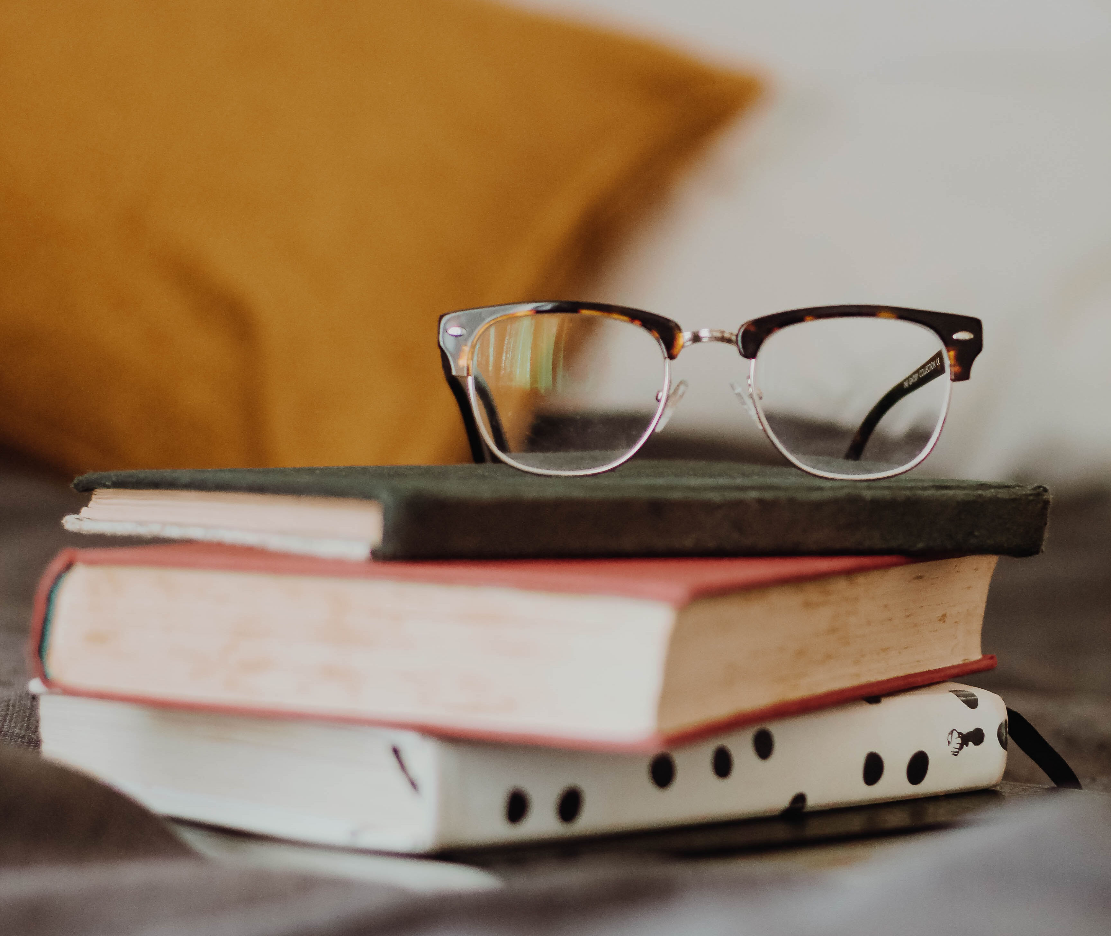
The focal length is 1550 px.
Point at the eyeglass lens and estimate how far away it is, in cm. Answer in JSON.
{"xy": [853, 391], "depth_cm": 46.3}
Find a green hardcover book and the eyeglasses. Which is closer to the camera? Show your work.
Green hardcover book: pixel (564, 514), depth: about 30.7 cm
Eyeglasses: pixel (631, 391), depth: about 45.3 cm
Depths: 30.7 < 45.3
Closer to the camera: green hardcover book
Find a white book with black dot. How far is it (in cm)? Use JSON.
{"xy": [520, 776], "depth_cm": 29.6}
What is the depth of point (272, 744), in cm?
31.3
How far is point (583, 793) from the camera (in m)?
0.30
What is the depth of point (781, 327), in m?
0.46
